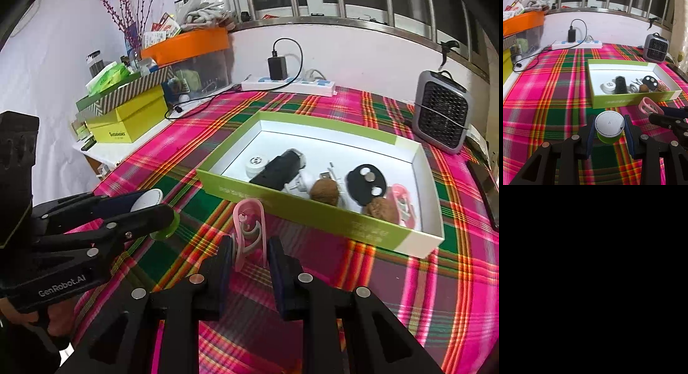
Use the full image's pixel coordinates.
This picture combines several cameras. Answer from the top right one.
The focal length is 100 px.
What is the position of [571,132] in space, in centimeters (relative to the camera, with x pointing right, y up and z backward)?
(-4.1, -6.6, -15.4)

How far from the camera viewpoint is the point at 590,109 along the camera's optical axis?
19.3cm

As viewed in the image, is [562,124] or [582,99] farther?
[582,99]

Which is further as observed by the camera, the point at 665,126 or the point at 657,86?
the point at 657,86

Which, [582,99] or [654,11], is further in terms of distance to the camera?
[654,11]

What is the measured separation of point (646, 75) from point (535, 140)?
35.1 centimetres

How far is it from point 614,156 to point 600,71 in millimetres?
231

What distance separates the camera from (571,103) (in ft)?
0.66

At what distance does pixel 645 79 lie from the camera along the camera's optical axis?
0.825 feet

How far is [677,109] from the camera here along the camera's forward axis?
0.402 ft

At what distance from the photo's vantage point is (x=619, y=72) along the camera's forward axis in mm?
298

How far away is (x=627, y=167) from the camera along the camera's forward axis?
0.11m

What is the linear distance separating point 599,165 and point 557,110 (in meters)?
0.12

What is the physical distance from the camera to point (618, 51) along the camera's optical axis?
1.538 feet

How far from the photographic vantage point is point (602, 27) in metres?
0.51

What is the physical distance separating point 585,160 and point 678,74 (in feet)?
1.62

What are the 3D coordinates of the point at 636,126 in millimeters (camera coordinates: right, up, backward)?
(39, -34, -88)
